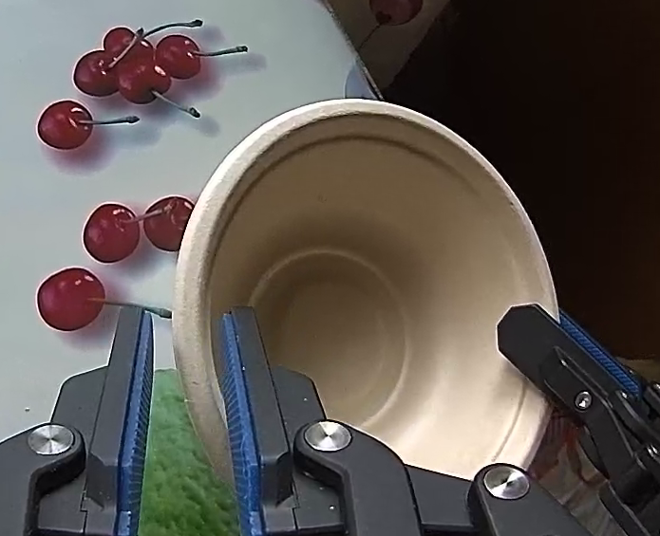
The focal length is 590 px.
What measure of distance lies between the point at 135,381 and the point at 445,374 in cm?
13.4

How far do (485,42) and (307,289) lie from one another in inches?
28.82

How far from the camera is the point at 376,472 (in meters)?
0.077

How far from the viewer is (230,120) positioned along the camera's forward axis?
0.204 meters

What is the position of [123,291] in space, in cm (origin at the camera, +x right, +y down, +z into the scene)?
(-6.2, 0.8, 16.9)

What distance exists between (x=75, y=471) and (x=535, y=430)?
147 millimetres

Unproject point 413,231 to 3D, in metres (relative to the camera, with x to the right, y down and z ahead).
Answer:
(0.029, -0.012, 0.203)

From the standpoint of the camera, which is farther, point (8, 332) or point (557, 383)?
point (557, 383)

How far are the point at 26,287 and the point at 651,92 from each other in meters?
0.786

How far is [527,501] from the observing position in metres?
0.073

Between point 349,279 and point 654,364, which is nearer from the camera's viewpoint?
point 349,279

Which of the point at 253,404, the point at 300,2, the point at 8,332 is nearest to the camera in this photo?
the point at 253,404

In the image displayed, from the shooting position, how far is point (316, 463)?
0.259 ft

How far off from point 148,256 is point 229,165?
5.0 centimetres

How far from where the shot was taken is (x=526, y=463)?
17.0 cm

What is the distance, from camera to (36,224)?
0.515 ft

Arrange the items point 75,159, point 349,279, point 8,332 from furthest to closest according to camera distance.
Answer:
point 349,279, point 75,159, point 8,332

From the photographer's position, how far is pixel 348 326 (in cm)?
20.4

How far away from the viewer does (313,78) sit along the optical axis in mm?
232

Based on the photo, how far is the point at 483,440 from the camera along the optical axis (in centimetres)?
18.3

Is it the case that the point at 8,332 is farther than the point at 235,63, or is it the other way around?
the point at 235,63

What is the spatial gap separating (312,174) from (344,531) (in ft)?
0.396

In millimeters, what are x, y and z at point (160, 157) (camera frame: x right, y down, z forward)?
(-56, -37, 186)
